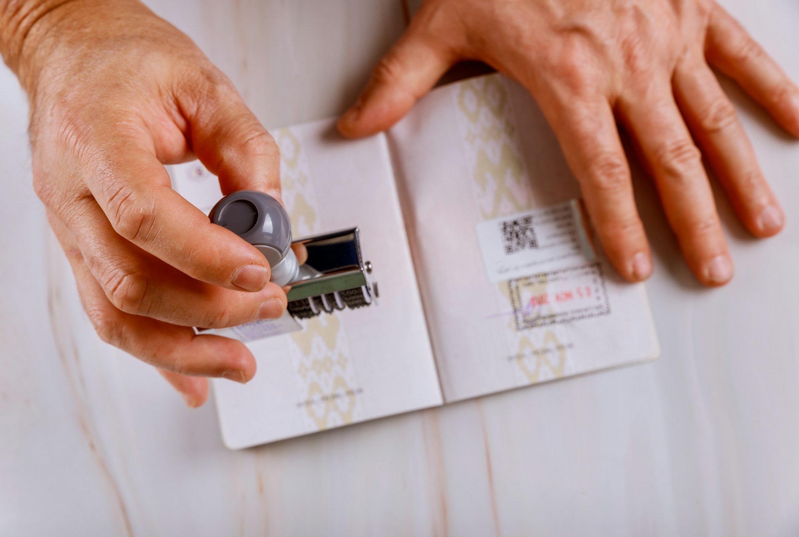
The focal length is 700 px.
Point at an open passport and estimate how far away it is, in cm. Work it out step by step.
Pixel: (438, 270)
Edge pixels: (214, 382), (577, 206)
Size in the image = sqrt((577 - 214)^2 + (382 - 206)^2) = 403 px
Actual size: about 16.0 cm
Depth = focal length * actual size / size in the image = 700 * 16.0 / 403 = 27.8 cm
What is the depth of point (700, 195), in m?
0.27
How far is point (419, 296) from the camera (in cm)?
27.5
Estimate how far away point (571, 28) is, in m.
0.27
